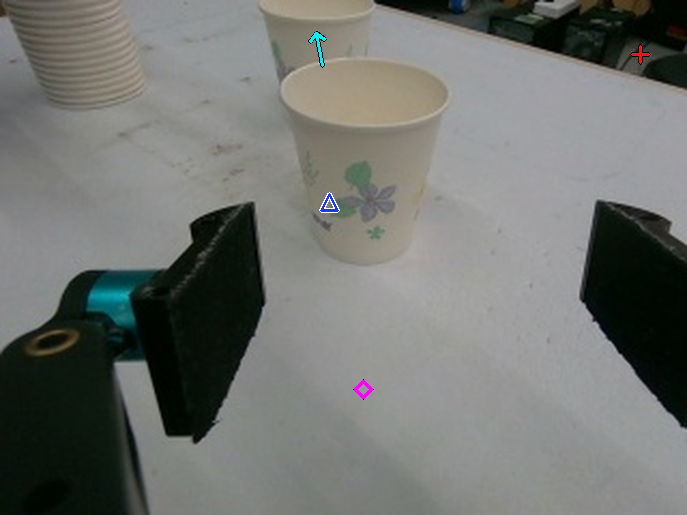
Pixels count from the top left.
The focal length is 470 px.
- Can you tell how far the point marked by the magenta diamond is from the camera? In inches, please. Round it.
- The estimated depth of the point marked by the magenta diamond from the camera is 7 inches.
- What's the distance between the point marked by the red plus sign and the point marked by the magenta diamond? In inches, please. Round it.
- Measured in 3D, the distance from the point marked by the red plus sign to the point marked by the magenta diamond is 92 inches.
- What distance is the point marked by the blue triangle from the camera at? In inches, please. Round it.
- The point marked by the blue triangle sits 8 inches from the camera.
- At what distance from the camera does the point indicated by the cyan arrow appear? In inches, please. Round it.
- From where the picture was taken, the point indicated by the cyan arrow is about 11 inches away.
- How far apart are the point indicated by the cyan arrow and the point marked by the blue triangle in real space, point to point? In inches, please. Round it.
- The distance separating the point indicated by the cyan arrow and the point marked by the blue triangle is roughly 5 inches.
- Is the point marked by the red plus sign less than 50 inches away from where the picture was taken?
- no
